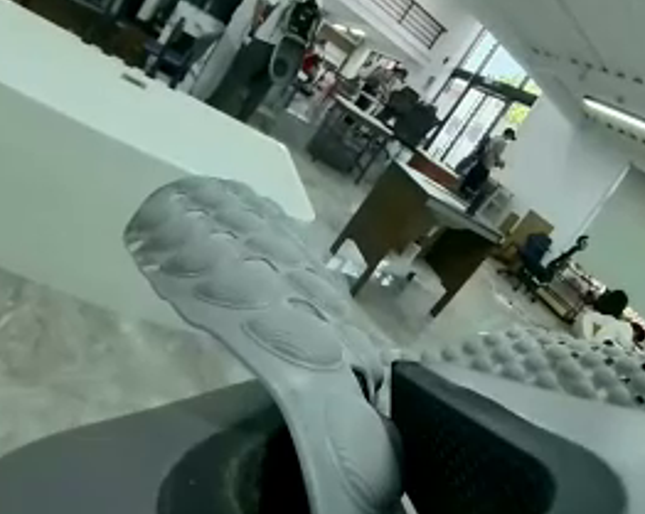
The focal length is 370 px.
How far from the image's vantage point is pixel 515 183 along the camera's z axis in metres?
5.549

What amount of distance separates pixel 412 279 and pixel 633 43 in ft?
9.681

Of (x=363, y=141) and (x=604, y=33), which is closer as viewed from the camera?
(x=604, y=33)

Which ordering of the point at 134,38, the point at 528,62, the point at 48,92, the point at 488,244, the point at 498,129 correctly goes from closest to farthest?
1. the point at 48,92
2. the point at 488,244
3. the point at 134,38
4. the point at 528,62
5. the point at 498,129

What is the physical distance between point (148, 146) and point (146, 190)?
119mm

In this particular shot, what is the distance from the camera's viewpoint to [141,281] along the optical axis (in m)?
1.154

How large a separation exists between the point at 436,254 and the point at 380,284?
0.495 metres

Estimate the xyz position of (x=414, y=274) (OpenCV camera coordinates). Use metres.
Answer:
(0.707, 0.146, 2.837)

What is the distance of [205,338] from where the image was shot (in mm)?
1338

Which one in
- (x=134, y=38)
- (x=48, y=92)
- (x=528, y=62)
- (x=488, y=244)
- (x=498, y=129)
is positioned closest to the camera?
(x=48, y=92)

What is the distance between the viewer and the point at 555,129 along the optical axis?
198.80 inches

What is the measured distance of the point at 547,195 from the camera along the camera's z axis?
5122mm

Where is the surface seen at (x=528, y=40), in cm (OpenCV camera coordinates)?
(267.0, -278.2, 383.1)

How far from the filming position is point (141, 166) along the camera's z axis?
92.0cm

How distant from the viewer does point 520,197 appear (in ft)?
17.879

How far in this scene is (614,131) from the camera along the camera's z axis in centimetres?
429.8

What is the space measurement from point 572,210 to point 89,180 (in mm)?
5892

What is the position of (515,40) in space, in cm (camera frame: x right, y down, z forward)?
(250.1, -278.1, 387.1)

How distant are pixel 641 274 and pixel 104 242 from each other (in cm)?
591.9

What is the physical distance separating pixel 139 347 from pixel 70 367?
226 millimetres

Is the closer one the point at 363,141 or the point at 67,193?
the point at 67,193

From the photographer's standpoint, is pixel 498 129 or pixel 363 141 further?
pixel 498 129

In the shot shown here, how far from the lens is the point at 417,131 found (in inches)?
189.37
